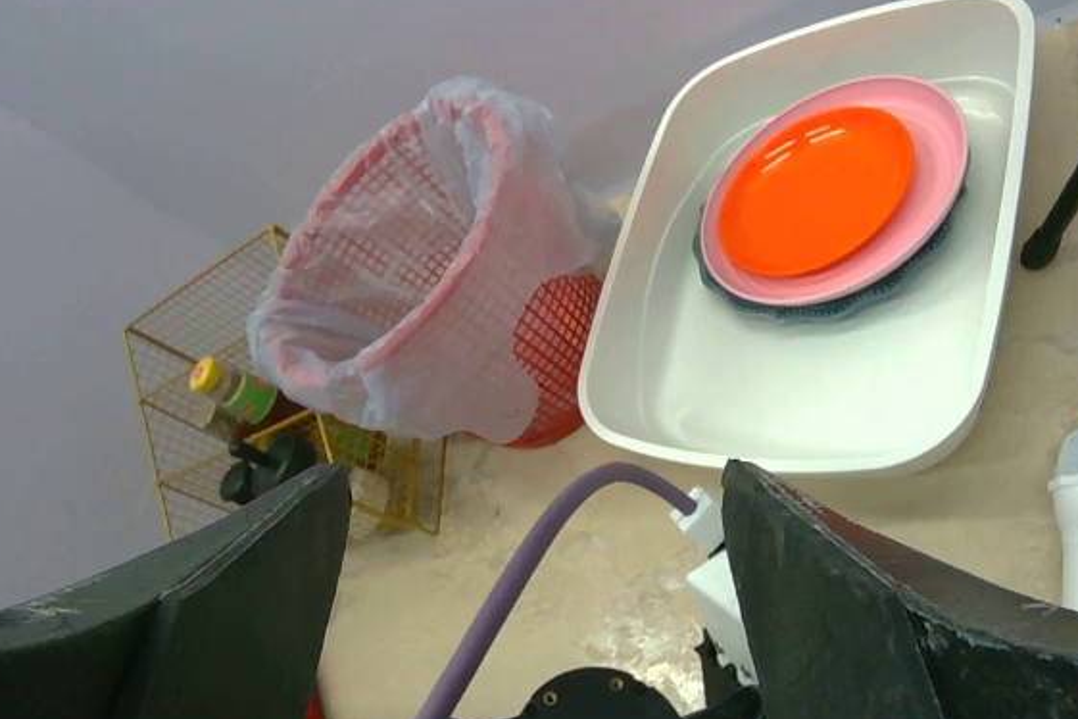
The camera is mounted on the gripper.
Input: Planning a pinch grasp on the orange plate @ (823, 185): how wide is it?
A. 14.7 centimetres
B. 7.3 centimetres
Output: A.
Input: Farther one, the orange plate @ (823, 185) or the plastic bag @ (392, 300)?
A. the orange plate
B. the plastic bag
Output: B.
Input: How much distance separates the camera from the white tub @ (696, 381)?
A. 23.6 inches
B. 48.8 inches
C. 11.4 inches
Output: A.
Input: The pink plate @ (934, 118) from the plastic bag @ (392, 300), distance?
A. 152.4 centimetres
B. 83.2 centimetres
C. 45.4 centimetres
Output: C.
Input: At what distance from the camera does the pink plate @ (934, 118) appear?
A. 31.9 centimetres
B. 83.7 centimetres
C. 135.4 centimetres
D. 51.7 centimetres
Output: D.
